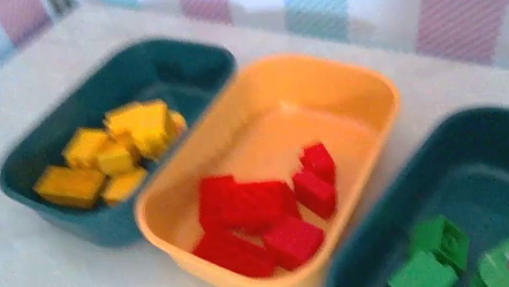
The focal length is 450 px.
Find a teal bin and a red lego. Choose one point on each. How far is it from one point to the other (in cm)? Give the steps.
Teal bin: pixel (183, 74), depth ≈ 53.5 cm
Red lego: pixel (294, 241), depth ≈ 35.5 cm
Difference in the image plane ≈ 20.4 cm
Depth difference = 53.5 − 35.5 = 18.0 cm
Straight-line distance = √(difference in the image plane² + depth difference²) = √(20.4² + 18.0²) = 27.2 cm
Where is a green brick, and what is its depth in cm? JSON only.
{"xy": [422, 282], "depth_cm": 31.7}
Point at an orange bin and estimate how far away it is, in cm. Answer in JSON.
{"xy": [283, 104], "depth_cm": 49.3}
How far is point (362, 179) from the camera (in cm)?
34.5
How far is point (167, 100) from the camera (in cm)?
54.4
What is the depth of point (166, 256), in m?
0.41
